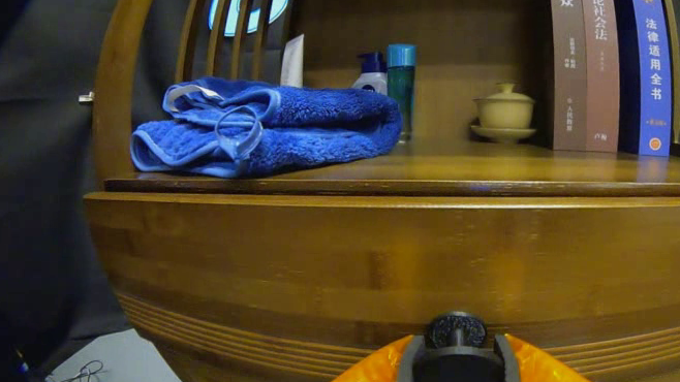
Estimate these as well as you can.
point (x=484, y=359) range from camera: 9.9 cm
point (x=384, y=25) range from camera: 45.5 cm
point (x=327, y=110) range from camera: 22.3 cm
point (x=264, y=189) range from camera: 17.0 cm
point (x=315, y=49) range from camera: 49.5 cm
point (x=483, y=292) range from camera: 13.0 cm
